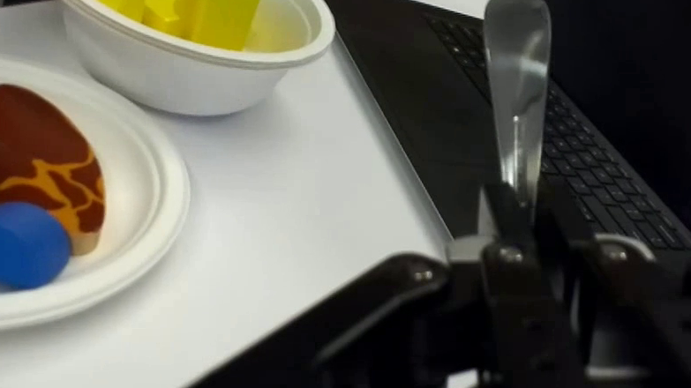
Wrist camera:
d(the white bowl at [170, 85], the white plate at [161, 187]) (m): 0.058
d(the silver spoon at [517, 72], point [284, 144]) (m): 0.214
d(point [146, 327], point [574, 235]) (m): 0.173
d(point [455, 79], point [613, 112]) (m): 0.150
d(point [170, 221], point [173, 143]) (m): 0.073
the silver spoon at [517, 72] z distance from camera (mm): 175
